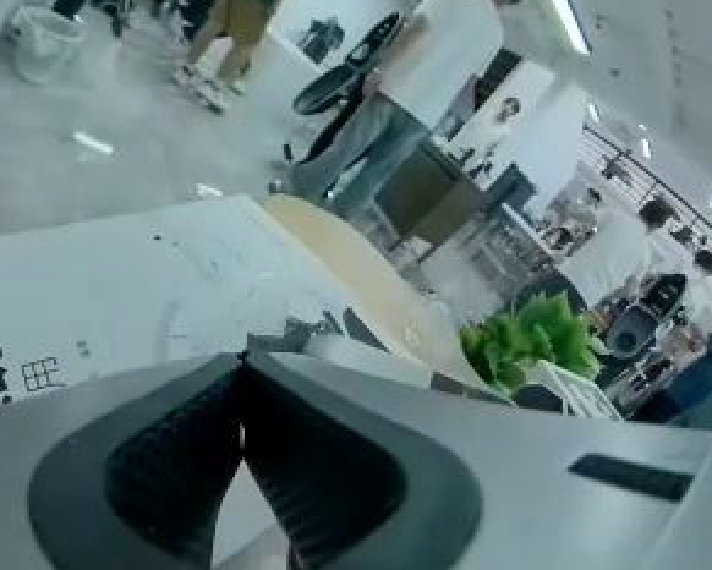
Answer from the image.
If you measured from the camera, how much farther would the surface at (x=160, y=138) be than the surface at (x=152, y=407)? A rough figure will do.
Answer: About 1.4 meters.
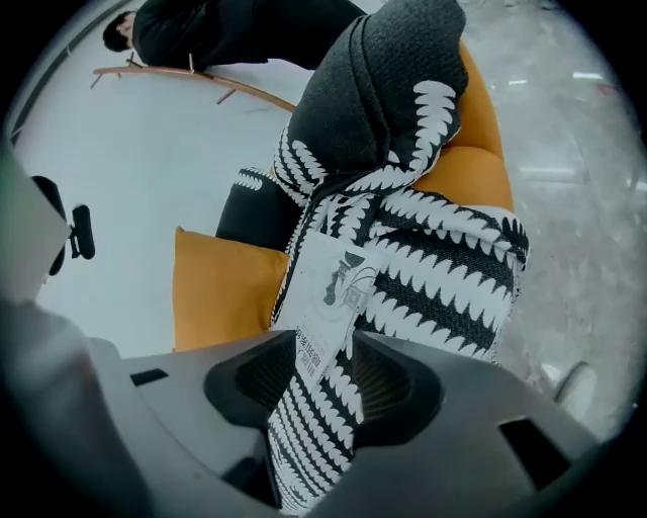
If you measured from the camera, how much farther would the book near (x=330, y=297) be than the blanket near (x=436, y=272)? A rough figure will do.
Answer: About 0.1 meters.
